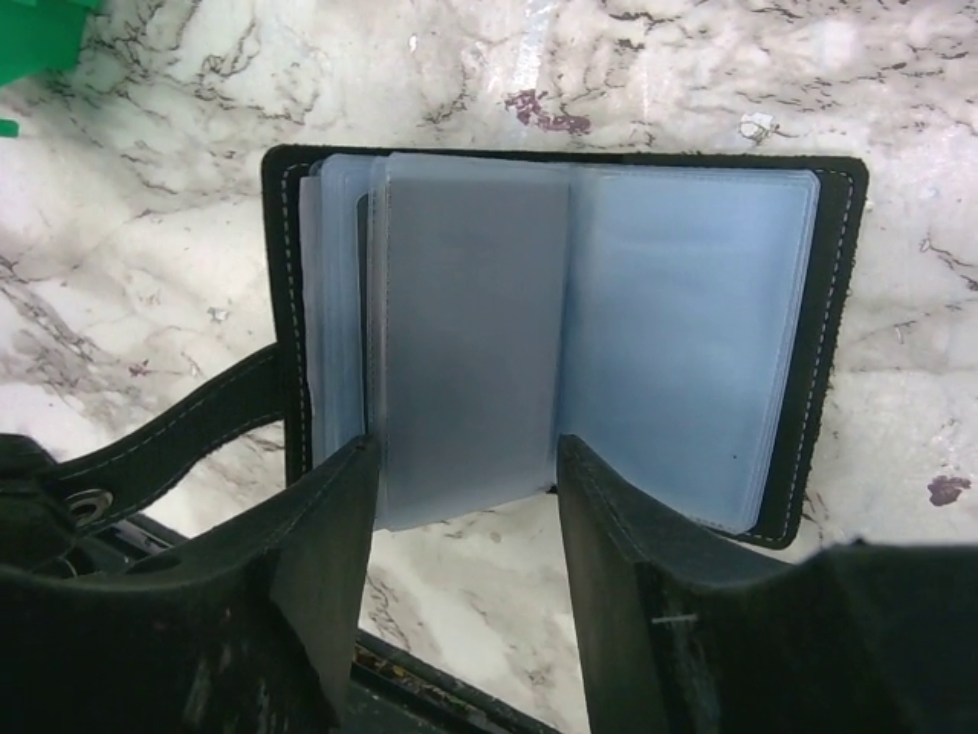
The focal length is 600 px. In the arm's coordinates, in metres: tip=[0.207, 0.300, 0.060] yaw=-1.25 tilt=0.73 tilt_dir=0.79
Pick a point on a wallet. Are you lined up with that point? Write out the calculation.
Wallet: pixel (480, 306)
Where the gripper would land if lowered vertically: (483, 438)
Gap right in the image ≈ 0.000 m
Gap up in the image ≈ 0.035 m
Image right, in the arm's axes = (cos(yaw), sin(yaw)) = (cos(-1.25), sin(-1.25)) = (0.315, -0.949)
Image up, in the arm's axes = (-sin(yaw), cos(yaw)) = (0.949, 0.315)
Move = gap right · image right + gap up · image up = 0.000 · (0.315, -0.949) + 0.035 · (0.949, 0.315) = (0.033, 0.011) m
Goal = tip + move = (0.207, 0.300) + (0.033, 0.011) = (0.240, 0.311) m
Length of the move = √(0.033² + 0.011²) = 0.035 m
Lined up (within 0.02 m)? 0.035 ≥ 0.02, so no
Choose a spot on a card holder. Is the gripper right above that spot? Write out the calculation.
Card holder: pixel (836, 179)
Where the gripper would land if lowered vertically: (483, 438)
Gap right in the image ≈ 0.079 m
Gap up in the image ≈ 0.063 m
Image right, in the arm's axes = (cos(yaw), sin(yaw)) = (cos(-1.25), sin(-1.25)) = (0.315, -0.949)
Image up, in the arm's axes = (-sin(yaw), cos(yaw)) = (0.949, 0.315)
Move = gap right · image right + gap up · image up = 0.079 · (0.315, -0.949) + 0.063 · (0.949, 0.315) = (0.085, -0.055) m
Goal = tip + move = (0.207, 0.300) + (0.085, -0.055) = (0.292, 0.245) m
Length of the move = √(0.085² + (-0.055)²) = 0.101 m
Lined up (within 0.02 m)? 0.101 ≥ 0.02, so no
